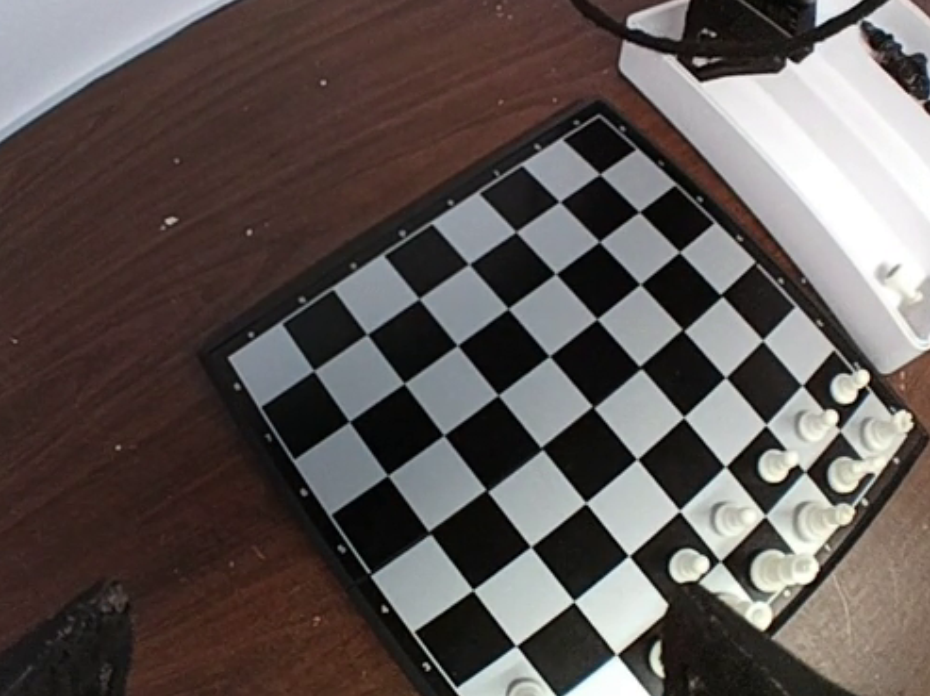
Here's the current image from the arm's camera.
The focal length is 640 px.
<question>How far away from the fingertips is the white pawn at [776, 570]?
A. 50 cm
B. 24 cm</question>
<answer>B</answer>
<question>How far apart are the fingertips and the small white nub at [813, 425]?
A. 117 cm
B. 27 cm
C. 245 cm
D. 56 cm</question>
<answer>B</answer>
<question>For alignment with the board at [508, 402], would you move the gripper left or right?
A. left
B. right</question>
<answer>B</answer>
<question>Camera distance of the board?
A. 51 cm
B. 29 cm</question>
<answer>B</answer>
